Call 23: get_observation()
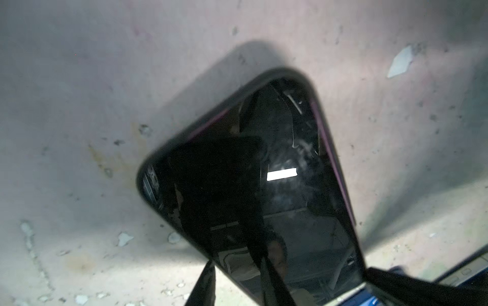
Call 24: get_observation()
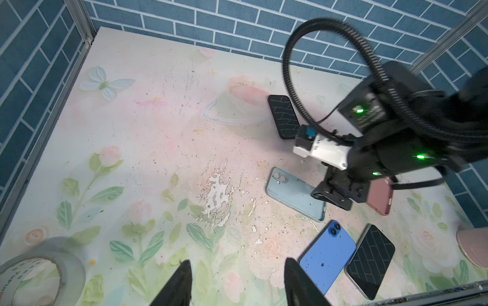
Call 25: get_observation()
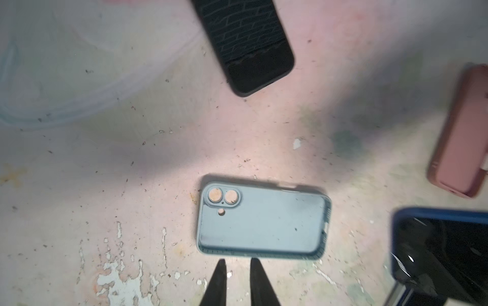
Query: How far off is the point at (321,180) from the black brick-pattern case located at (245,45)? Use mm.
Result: 162 mm
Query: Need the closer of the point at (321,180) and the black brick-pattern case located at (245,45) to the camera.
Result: The black brick-pattern case located at (245,45)
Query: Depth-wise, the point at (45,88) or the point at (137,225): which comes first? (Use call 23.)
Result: The point at (45,88)
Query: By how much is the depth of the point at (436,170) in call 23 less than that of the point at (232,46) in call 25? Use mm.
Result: 67 mm
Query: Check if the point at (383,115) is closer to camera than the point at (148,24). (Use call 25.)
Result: No
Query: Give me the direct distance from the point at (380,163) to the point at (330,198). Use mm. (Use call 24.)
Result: 92 mm
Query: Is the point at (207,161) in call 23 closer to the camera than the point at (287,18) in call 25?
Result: Yes
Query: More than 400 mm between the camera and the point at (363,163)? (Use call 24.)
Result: No
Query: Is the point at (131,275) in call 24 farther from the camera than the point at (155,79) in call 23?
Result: Yes
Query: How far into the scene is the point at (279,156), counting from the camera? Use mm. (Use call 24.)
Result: 452 mm
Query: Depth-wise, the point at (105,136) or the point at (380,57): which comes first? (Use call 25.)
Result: The point at (105,136)
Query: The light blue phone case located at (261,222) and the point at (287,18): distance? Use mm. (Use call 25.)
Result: 210 mm
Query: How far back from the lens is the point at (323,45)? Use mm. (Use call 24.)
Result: 613 mm
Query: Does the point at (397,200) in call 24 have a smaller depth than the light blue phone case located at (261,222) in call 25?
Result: No
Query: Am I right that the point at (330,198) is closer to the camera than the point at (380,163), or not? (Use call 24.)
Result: No
